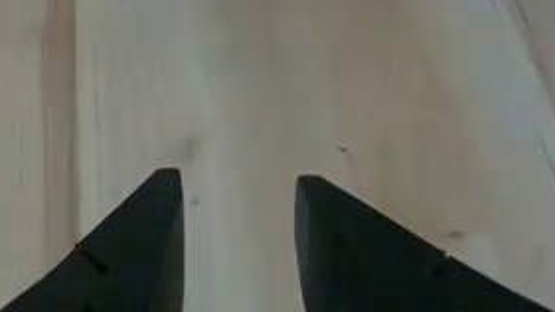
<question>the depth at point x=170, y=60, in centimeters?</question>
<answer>Point x=170, y=60 sits about 21.5 centimeters away.</answer>
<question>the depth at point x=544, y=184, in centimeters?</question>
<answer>Point x=544, y=184 sits about 23.8 centimeters away.</answer>
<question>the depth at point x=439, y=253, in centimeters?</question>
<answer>Point x=439, y=253 sits about 8.1 centimeters away.</answer>
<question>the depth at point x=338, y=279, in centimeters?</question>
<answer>Point x=338, y=279 sits about 8.8 centimeters away.</answer>
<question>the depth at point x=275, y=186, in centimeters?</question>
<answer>Point x=275, y=186 sits about 20.5 centimeters away.</answer>
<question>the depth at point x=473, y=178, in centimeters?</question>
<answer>Point x=473, y=178 sits about 23.0 centimeters away.</answer>
